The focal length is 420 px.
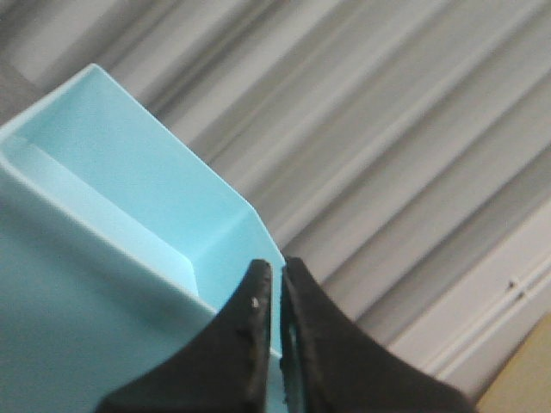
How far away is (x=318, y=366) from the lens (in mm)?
62

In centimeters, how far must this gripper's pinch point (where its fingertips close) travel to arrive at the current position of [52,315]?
9.8

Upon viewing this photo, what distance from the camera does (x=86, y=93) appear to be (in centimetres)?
40.6

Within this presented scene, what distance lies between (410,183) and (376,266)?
0.563ft

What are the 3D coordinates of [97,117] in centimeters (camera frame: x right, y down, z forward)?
(-17.4, -7.0, 41.6)

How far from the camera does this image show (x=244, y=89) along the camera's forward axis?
2.218 feet

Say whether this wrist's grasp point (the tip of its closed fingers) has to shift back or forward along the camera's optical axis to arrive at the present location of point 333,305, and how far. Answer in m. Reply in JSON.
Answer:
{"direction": "back", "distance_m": 0.030}

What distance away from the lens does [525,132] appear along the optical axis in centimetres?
83.7

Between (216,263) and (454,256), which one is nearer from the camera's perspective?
(216,263)

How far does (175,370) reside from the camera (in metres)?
0.061

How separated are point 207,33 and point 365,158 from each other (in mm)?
342

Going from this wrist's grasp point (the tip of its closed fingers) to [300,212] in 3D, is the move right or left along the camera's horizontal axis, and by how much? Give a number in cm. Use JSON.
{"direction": "right", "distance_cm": 4.5}

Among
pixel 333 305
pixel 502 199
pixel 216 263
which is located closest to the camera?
pixel 333 305

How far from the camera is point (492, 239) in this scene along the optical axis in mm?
875

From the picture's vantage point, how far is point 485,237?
34.22 inches

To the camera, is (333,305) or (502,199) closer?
(333,305)

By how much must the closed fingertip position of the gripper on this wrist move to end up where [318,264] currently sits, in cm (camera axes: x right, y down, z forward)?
(7.9, 10.7, 67.6)

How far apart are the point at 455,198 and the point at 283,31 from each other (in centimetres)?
45.5

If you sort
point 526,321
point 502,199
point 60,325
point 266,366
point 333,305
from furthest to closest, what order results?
point 526,321 > point 502,199 > point 60,325 > point 333,305 > point 266,366

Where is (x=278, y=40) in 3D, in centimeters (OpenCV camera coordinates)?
(0.4, -23.6, 67.6)

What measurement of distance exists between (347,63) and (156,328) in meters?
0.635

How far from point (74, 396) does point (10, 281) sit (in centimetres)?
6.2

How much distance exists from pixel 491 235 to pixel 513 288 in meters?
0.136

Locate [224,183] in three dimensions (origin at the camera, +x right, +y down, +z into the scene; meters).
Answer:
(-0.059, -0.007, 0.479)

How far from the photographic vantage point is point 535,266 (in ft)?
2.983

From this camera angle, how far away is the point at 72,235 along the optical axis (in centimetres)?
15.3

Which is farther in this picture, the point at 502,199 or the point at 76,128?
the point at 502,199
